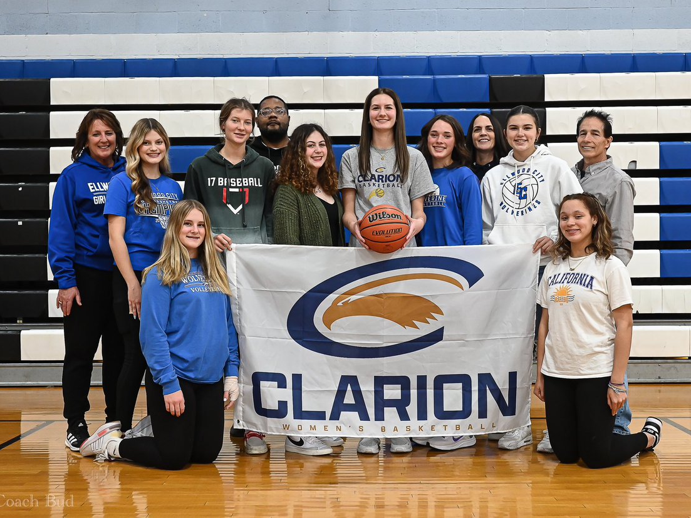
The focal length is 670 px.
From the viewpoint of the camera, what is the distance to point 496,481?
2617 mm

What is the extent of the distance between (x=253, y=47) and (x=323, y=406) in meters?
3.89

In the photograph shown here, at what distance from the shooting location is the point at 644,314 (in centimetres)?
530

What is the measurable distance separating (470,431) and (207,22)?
14.6 ft

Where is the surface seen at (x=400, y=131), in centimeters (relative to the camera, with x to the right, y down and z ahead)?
(25, -58, 306)

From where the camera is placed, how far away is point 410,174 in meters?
3.06

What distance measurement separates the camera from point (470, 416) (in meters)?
3.06

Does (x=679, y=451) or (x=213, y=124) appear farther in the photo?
(x=213, y=124)

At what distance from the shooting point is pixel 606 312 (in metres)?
2.81

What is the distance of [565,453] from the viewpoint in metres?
2.86

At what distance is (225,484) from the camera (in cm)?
264

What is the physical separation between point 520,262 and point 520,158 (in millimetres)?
519

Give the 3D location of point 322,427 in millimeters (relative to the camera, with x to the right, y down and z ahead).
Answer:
(-101, 757, 3029)

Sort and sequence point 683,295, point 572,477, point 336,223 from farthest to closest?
point 683,295 → point 336,223 → point 572,477

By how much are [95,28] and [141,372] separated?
400 cm

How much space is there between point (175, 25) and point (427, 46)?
2.23 m

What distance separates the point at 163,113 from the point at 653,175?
4.08 meters

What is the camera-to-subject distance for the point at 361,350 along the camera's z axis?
308 centimetres

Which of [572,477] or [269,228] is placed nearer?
[572,477]

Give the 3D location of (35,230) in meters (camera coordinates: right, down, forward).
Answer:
(-2.48, -0.23, 5.43)

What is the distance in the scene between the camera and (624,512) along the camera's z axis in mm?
2265

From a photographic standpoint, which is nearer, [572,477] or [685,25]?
[572,477]

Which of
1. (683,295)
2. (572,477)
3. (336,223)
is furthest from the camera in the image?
(683,295)
